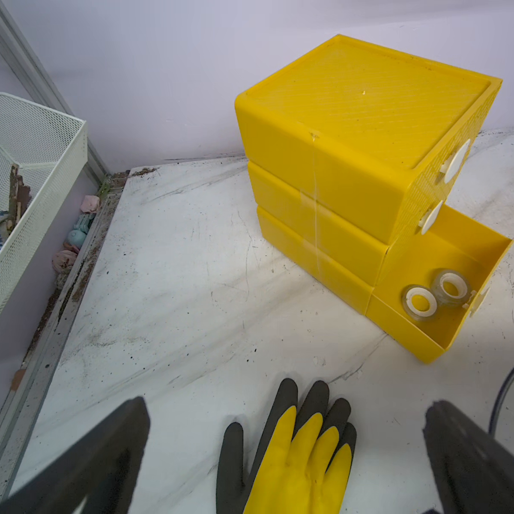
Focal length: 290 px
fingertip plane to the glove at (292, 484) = 3.6 in
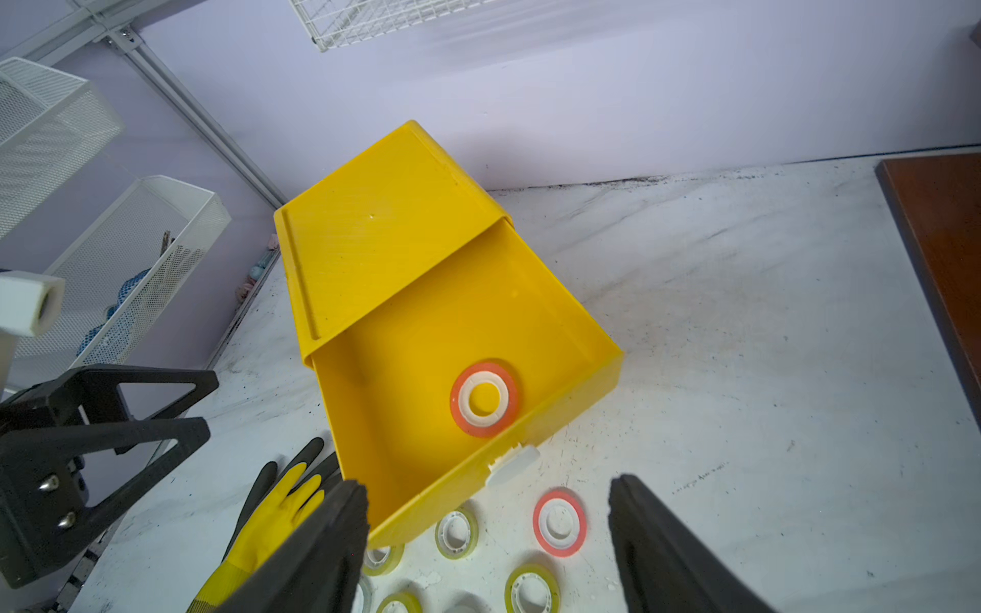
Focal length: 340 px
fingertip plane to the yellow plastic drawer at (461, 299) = 9.0 in
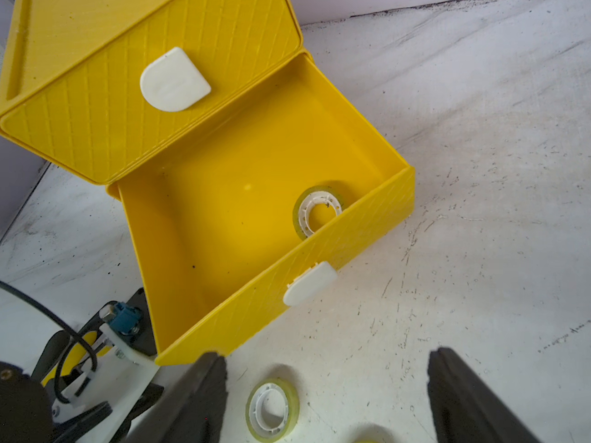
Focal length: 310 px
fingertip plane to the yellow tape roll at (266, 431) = 3.2 in
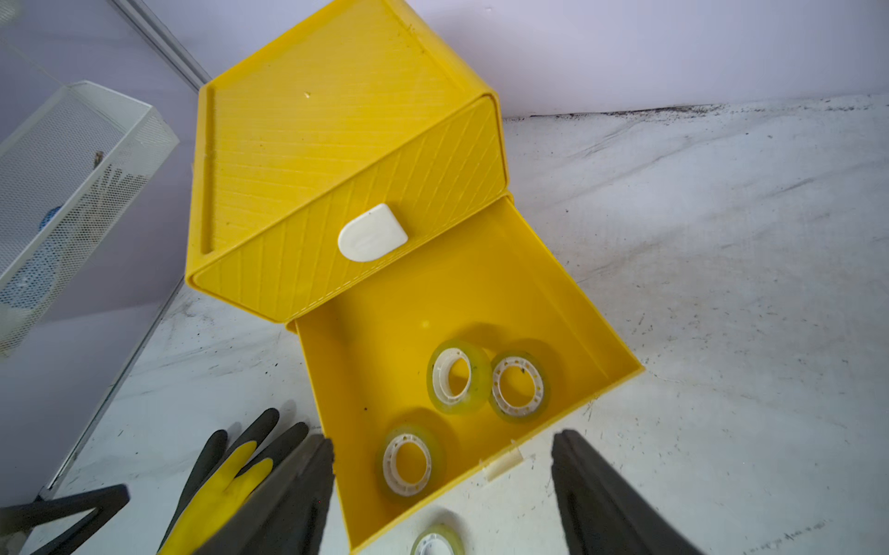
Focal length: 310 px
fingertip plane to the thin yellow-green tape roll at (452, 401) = 3.6 in
